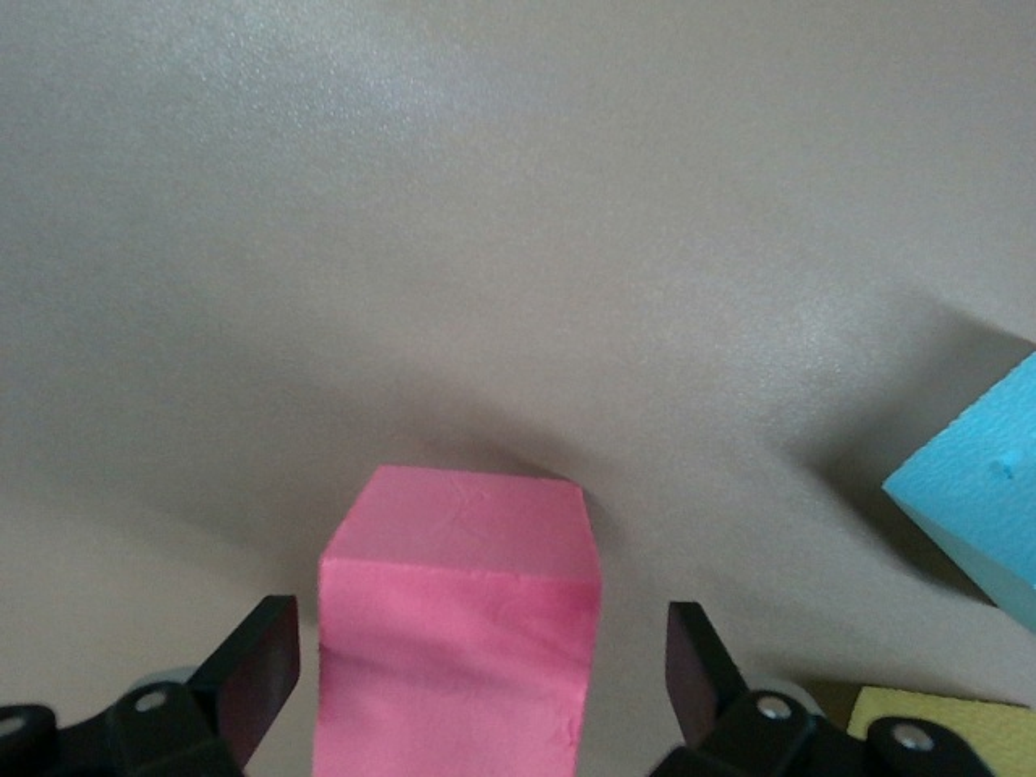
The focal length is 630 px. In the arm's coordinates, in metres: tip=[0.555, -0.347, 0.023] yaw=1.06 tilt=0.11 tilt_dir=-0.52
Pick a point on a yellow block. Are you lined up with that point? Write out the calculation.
Yellow block: pixel (997, 732)
Going straight down, the gripper lands at: (483, 632)
Offset right in the image ≈ 0.157 m
Offset up in the image ≈ -0.052 m
Image right, in the arm's axes = (cos(yaw), sin(yaw)) = (cos(1.06), sin(1.06)) = (0.489, 0.872)
Image up, in the arm's axes = (-sin(yaw), cos(yaw)) = (-0.872, 0.489)
Move = offset right × image right + offset up × image up = 0.157 × (0.489, 0.872) + (-0.052) × (-0.872, 0.489) = (0.122, 0.111) m
New position = tip + move = (0.555, -0.347) + (0.122, 0.111) = (0.677, -0.236) m
Length of the move = √(0.122² + 0.111²) = 0.165 m
Lined up (within 0.02 m)? 0.165 ≥ 0.02, so no
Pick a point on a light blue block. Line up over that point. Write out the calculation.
Light blue block: pixel (965, 486)
Going straight down, the gripper lands at: (483, 632)
Offset right in the image ≈ 0.127 m
Offset up in the image ≈ 0.035 m
Image right, in the arm's axes = (cos(yaw), sin(yaw)) = (cos(1.06), sin(1.06)) = (0.489, 0.872)
Image up, in the arm's axes = (-sin(yaw), cos(yaw)) = (-0.872, 0.489)
Move = offset right × image right + offset up × image up = 0.127 × (0.489, 0.872) + 0.035 × (-0.872, 0.489) = (0.032, 0.128) m
New position = tip + move = (0.555, -0.347) + (0.032, 0.128) = (0.587, -0.219) m
Length of the move = √(0.032² + 0.128²) = 0.132 m
Lined up before moving (within 0.02 m)? 0.132 ≥ 0.02, so no
